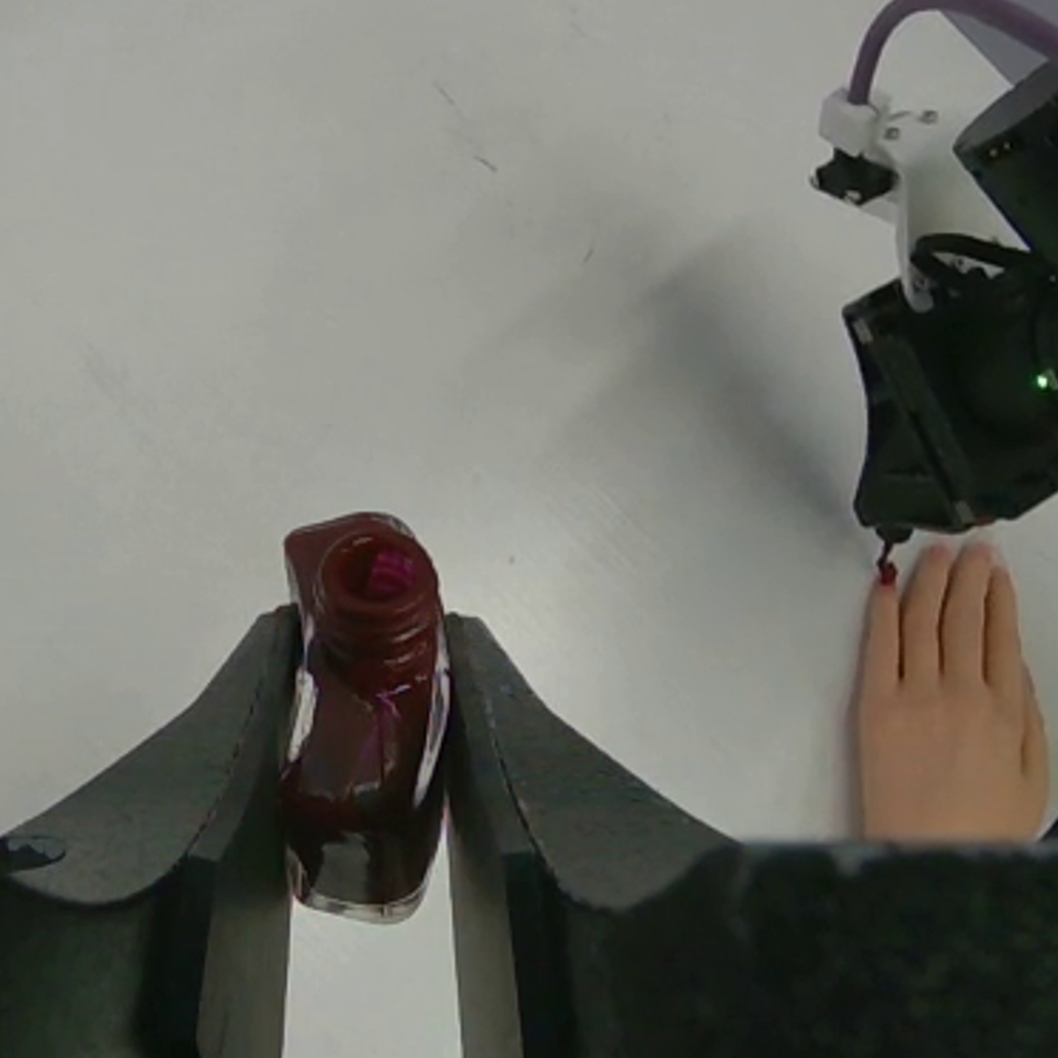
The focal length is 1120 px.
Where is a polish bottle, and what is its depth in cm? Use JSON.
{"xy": [368, 718], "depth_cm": 12.0}
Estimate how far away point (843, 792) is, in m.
0.501
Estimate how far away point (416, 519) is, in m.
0.497
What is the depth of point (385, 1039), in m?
0.440
